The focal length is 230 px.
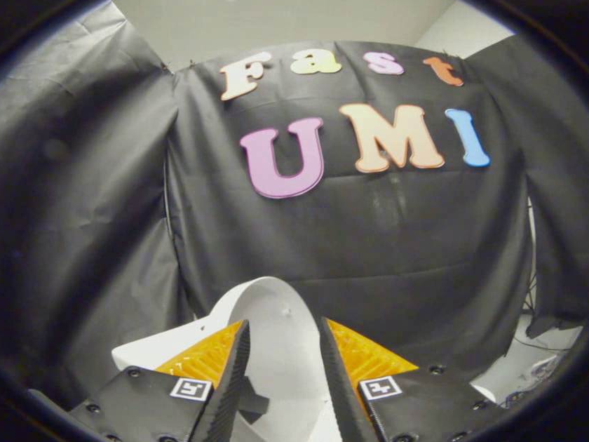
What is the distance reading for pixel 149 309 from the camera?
467mm

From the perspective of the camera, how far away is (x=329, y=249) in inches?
27.34

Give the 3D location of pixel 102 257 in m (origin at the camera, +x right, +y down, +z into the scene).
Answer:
(-0.484, 0.095, 0.421)

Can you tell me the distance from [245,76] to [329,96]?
36.6 centimetres

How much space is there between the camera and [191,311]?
1.937 ft

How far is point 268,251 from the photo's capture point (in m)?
0.723

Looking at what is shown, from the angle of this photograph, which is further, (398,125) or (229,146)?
(229,146)

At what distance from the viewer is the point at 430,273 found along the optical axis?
639 millimetres

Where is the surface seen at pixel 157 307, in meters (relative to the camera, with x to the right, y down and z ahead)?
(-0.357, 0.253, 0.480)

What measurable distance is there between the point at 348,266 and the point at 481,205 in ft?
1.858

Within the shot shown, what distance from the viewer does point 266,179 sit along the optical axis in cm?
73.1

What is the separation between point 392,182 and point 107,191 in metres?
0.836

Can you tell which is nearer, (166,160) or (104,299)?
(104,299)

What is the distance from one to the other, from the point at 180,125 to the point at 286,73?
0.478m

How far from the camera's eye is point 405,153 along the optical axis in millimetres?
651

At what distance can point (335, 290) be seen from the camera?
0.686 metres

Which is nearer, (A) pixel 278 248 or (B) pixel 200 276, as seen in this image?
(B) pixel 200 276
